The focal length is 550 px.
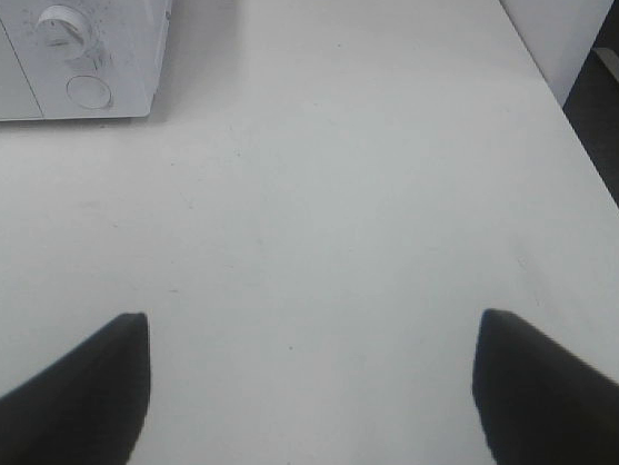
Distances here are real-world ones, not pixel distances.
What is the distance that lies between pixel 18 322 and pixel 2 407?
35.3 cm

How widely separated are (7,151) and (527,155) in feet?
1.542

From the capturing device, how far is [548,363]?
9.4 cm

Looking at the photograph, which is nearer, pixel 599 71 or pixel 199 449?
pixel 199 449

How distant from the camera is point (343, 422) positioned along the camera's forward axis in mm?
353

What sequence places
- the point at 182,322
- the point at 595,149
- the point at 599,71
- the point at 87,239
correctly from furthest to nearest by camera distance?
the point at 599,71 > the point at 595,149 > the point at 87,239 > the point at 182,322

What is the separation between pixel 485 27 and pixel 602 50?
5.398 ft

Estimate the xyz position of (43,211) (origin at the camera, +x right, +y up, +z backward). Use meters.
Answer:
(-0.216, 0.017, -0.457)

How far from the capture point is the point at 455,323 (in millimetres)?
397

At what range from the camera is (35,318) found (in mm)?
396

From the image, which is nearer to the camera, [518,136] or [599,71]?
[518,136]

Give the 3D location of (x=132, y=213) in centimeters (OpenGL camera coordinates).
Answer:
(-14.5, 1.6, -45.7)

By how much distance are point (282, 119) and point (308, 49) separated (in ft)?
0.402

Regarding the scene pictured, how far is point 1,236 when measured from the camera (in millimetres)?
441

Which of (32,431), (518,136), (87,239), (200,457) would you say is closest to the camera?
(32,431)

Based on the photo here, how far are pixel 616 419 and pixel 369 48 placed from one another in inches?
23.02

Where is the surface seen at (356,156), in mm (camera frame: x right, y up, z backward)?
(43, 70, -503)

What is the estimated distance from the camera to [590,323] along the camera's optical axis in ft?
1.310

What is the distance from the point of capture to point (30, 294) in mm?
408

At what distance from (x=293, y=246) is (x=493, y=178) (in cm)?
19.1

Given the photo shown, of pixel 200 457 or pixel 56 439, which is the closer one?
pixel 56 439

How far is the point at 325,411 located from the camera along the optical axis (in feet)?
1.171

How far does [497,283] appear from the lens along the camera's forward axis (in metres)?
0.419
